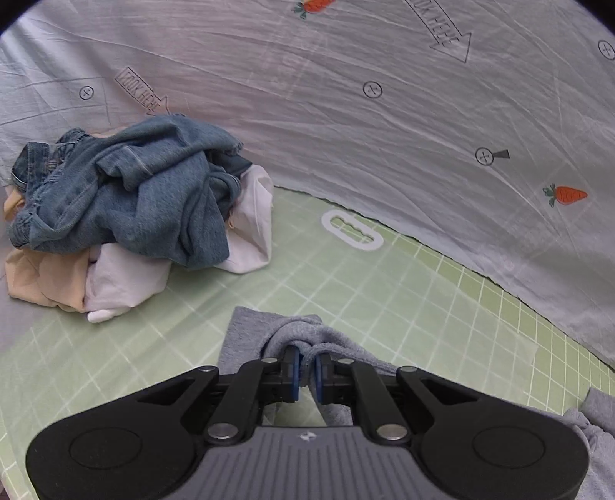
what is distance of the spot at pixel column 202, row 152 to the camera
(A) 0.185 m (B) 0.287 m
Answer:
B
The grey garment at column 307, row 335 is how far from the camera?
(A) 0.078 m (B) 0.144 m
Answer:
B
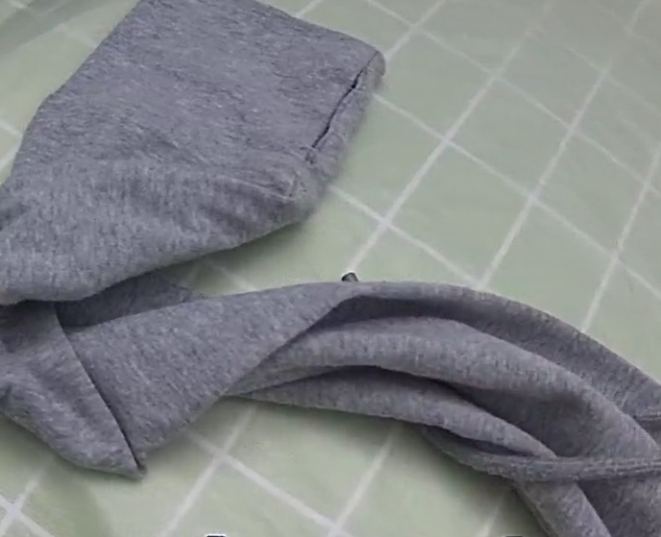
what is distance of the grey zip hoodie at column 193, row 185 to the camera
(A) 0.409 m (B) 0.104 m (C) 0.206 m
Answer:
C
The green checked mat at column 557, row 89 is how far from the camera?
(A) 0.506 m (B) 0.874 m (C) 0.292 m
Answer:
C
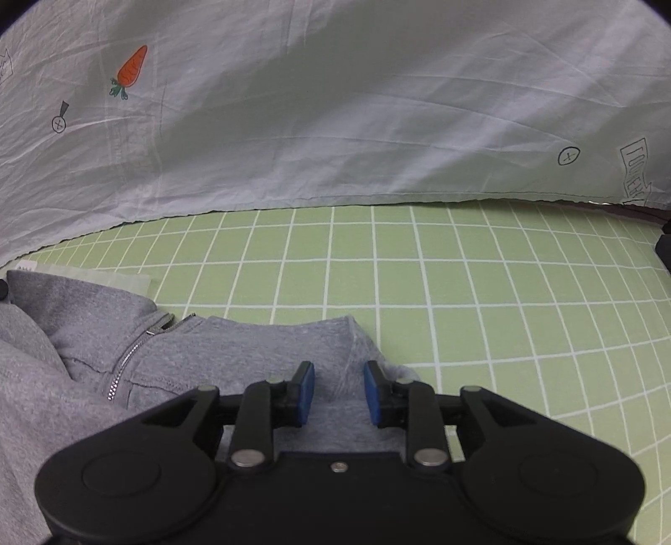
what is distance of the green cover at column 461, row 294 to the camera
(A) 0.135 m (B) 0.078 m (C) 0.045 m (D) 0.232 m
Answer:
D
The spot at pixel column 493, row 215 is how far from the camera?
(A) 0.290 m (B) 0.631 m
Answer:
A
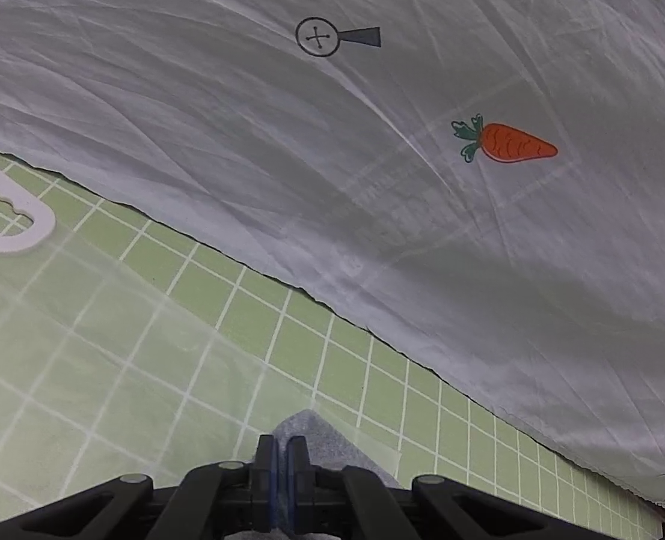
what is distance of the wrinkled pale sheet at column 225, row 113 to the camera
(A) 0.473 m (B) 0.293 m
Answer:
B
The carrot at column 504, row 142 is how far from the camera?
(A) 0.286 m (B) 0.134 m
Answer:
A
